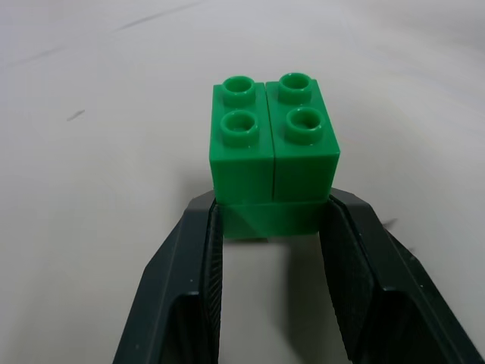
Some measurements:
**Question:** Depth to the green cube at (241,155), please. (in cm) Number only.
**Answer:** 8

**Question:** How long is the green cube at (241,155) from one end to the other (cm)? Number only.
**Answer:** 4

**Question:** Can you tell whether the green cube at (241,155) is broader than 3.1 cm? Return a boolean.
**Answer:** false

